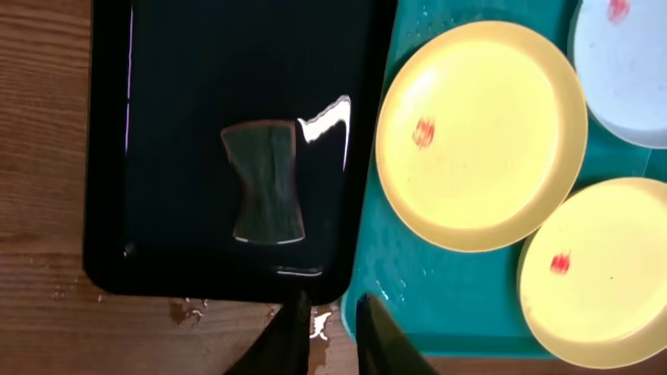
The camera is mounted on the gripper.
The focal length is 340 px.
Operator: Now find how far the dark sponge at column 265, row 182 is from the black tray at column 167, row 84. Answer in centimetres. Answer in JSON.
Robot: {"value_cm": 10.2}
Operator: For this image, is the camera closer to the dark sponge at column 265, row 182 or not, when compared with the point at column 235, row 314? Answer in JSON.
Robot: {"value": true}
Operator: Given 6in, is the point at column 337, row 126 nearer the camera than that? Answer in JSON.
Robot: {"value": false}
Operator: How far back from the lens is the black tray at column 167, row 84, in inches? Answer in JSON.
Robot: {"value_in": 9.7}
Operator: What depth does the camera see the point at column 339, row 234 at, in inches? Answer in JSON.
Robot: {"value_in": 11.3}
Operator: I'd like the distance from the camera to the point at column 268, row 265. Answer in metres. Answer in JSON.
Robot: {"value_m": 0.284}
